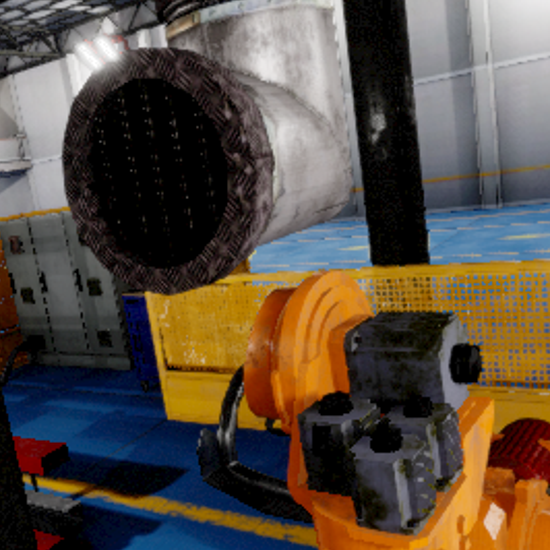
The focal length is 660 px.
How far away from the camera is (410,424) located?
1232mm

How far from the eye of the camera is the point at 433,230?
1789 cm

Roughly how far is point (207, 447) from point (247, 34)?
108 centimetres

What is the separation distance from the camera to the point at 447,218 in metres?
20.0

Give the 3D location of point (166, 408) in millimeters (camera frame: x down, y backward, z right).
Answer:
(1398, -6760, -1159)

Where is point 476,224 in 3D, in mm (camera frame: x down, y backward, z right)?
(-1271, -17858, 5097)

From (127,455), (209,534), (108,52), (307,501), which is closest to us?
(307,501)

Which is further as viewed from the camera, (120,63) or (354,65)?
(354,65)

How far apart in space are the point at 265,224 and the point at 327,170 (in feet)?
1.32

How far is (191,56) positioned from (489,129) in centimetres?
2007

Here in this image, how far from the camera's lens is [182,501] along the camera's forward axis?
5.03 metres

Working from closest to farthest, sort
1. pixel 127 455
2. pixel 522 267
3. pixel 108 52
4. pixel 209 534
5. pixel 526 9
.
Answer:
pixel 209 534, pixel 522 267, pixel 127 455, pixel 526 9, pixel 108 52

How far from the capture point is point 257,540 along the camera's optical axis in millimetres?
4390

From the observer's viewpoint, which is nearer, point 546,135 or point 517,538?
point 517,538

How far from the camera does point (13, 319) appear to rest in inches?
388

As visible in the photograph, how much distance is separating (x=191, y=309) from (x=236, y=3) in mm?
4772

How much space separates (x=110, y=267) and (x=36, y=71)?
2989 cm

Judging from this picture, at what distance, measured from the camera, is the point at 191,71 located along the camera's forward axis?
1474 millimetres

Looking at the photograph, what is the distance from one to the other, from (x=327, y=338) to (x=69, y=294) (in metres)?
8.08

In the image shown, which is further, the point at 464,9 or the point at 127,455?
the point at 464,9

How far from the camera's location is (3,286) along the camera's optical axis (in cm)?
971

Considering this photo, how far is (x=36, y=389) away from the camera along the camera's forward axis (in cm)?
841

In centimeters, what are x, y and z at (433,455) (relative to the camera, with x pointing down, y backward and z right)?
(33, -124, 28)
